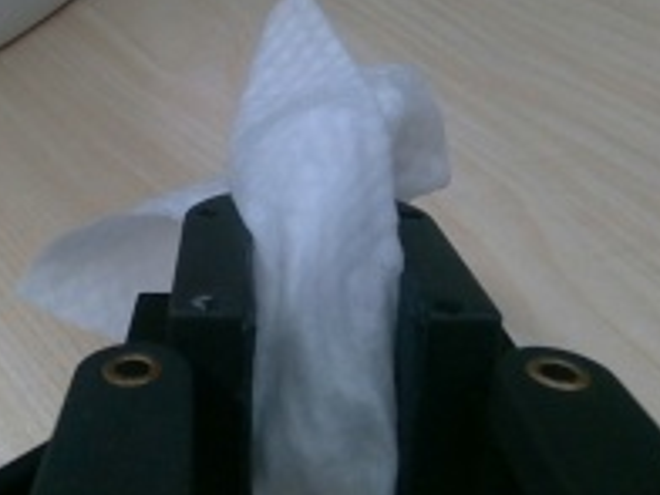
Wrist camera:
In this image, the point at <459, 65> is behind the point at <658, 368> by roughly 4.2 cm.
